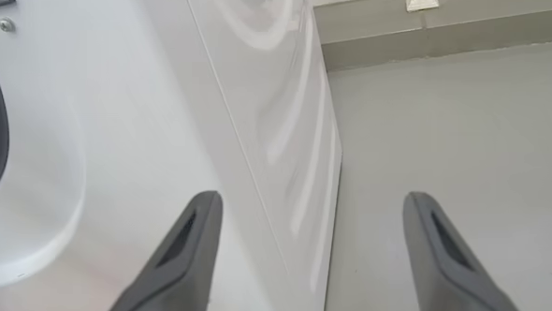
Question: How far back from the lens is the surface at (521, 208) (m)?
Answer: Somewhere near 0.626 m.

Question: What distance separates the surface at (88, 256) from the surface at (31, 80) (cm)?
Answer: Somewhere around 15.5 cm.

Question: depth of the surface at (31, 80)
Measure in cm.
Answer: I'd say 30.2 cm.

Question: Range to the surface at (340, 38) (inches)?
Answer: Looks like 40.2 in.

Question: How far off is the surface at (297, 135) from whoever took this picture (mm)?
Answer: Depth: 509 mm.

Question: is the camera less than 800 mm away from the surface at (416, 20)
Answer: No.

